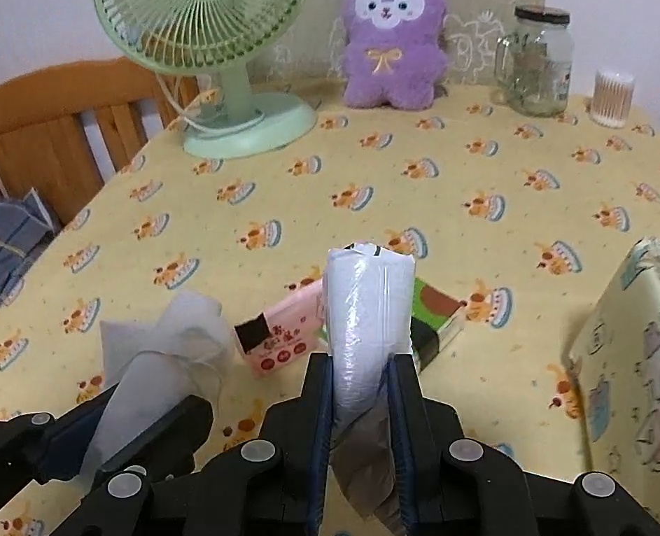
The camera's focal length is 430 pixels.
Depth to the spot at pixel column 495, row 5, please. The spot at pixel column 495, row 5 sits about 496 millimetres away.
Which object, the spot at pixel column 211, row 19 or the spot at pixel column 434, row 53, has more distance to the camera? The spot at pixel column 434, row 53 lies farther out.
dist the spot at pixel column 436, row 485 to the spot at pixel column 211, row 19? I get 400 millimetres.
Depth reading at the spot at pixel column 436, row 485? Close to 72 millimetres.
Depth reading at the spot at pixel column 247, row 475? Depth: 73 millimetres.
